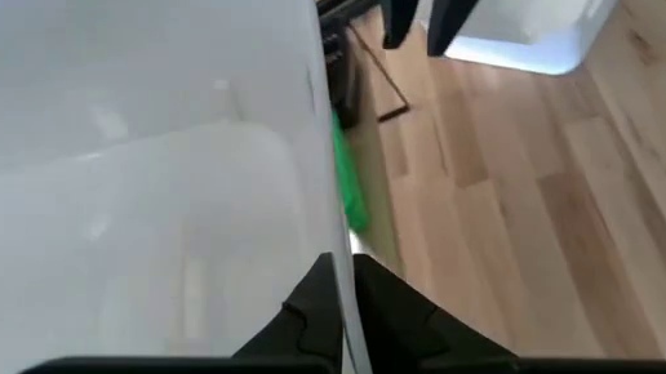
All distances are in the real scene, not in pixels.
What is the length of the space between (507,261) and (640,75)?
24.2cm

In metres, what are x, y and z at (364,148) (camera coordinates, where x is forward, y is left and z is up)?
(0.423, -0.031, 0.038)

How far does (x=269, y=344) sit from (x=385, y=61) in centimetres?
66.3

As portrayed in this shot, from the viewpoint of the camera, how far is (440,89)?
23.36 inches

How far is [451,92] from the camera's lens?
0.58 m

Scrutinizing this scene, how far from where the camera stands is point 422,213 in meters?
0.53

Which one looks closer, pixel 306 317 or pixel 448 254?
pixel 306 317

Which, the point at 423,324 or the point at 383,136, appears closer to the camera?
the point at 423,324

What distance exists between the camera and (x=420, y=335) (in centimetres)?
6.5

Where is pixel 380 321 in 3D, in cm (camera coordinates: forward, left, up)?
(7.4, -0.8, -2.4)

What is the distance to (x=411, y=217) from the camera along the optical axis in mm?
533

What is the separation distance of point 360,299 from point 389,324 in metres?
0.02

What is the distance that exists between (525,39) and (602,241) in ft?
0.92

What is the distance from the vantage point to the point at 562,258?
1.385ft

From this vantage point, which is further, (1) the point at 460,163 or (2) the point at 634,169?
(1) the point at 460,163

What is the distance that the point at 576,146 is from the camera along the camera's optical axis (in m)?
0.46

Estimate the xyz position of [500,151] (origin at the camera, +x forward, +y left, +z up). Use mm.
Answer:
(506, -198, 42)

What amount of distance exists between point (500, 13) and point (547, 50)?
14.1 cm

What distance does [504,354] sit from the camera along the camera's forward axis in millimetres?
61

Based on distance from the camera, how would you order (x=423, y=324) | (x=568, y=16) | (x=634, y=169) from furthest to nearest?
(x=568, y=16)
(x=634, y=169)
(x=423, y=324)

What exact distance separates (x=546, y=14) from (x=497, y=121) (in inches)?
6.25

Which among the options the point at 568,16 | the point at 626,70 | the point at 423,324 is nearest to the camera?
the point at 423,324

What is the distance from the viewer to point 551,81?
508mm
